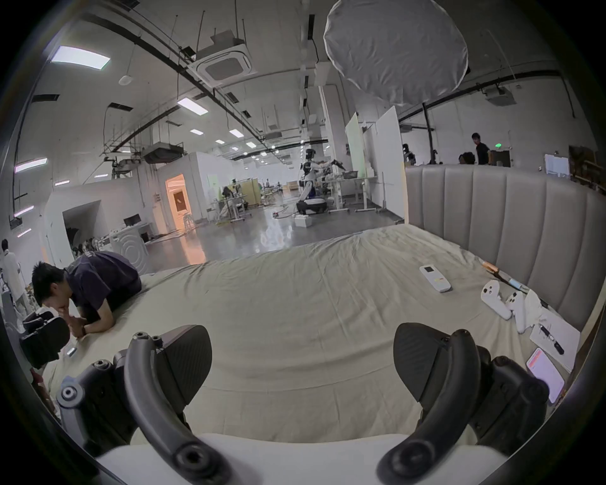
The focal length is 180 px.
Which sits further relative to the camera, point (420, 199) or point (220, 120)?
point (220, 120)

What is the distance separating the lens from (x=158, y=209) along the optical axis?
5.633 metres

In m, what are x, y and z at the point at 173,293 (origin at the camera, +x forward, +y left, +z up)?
(0.662, 0.596, -0.234)

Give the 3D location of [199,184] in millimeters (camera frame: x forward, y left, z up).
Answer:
(5963, 4013, 2264)

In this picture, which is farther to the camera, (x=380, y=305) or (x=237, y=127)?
(x=237, y=127)

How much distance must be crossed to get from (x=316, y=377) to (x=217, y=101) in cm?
565.2

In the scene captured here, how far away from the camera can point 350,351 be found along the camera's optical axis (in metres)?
0.324

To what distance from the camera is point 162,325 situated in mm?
454

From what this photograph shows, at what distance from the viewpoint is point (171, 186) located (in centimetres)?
592.5

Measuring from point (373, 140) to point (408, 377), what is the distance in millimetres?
3894

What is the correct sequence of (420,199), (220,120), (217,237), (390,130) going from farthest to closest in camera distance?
(220,120)
(217,237)
(390,130)
(420,199)

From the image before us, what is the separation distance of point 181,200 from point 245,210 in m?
2.852

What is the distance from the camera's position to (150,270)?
84.16 inches

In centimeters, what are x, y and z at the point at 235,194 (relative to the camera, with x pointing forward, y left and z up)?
(640.0, 259.5, 186.7)

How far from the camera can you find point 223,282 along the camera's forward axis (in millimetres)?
711

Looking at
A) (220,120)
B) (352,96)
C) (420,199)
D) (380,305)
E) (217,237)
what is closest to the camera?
(380,305)

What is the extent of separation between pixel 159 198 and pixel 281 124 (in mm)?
5983

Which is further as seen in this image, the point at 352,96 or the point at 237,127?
the point at 237,127

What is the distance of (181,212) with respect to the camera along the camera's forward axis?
6267 millimetres

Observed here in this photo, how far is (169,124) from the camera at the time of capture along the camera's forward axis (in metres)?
4.605

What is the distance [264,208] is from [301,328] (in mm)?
6318

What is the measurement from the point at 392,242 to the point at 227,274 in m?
0.794

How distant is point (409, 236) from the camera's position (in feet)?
2.640
